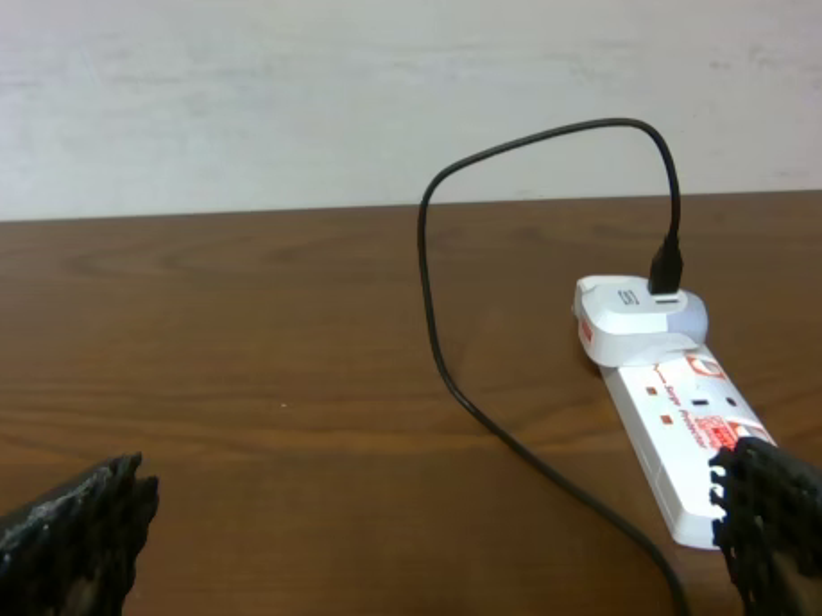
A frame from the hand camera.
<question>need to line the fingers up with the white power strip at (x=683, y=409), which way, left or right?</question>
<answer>right</answer>
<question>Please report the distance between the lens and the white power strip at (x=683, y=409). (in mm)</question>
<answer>297 mm</answer>
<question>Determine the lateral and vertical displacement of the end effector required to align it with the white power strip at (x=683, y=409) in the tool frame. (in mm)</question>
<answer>right: 135 mm / down: 107 mm</answer>
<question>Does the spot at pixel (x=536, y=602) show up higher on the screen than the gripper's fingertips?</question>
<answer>no</answer>
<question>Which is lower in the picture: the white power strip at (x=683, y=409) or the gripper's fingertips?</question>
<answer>the gripper's fingertips</answer>
